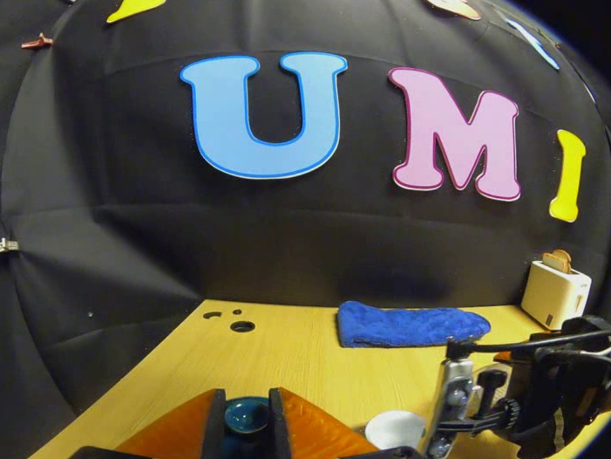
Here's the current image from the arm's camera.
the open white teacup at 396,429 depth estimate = 249 mm
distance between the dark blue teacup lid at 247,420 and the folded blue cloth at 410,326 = 588 mm
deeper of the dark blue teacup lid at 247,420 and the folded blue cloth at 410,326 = The folded blue cloth
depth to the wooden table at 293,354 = 497 mm
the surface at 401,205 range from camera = 603 mm
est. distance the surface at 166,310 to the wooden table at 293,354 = 406 mm
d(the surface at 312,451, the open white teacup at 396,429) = 281 mm
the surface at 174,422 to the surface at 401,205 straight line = 605 mm
